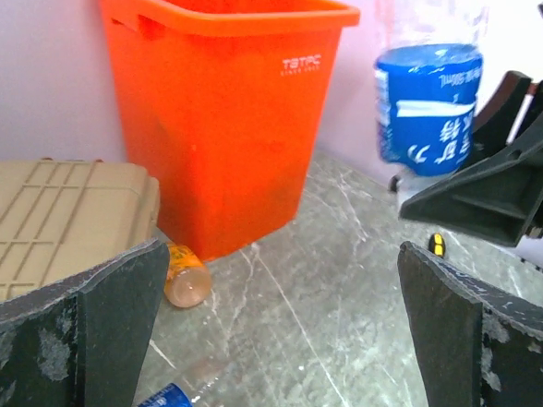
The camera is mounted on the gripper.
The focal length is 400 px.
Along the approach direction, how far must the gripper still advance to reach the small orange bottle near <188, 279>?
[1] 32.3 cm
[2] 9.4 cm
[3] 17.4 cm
3
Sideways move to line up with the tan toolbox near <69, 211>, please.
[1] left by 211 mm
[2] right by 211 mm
1
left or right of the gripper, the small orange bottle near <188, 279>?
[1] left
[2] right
1
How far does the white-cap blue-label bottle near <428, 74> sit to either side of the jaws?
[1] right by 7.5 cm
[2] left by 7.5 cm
1
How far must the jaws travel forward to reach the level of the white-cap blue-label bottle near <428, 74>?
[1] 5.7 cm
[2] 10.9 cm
2
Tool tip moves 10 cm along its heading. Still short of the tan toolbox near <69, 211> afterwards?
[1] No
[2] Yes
2
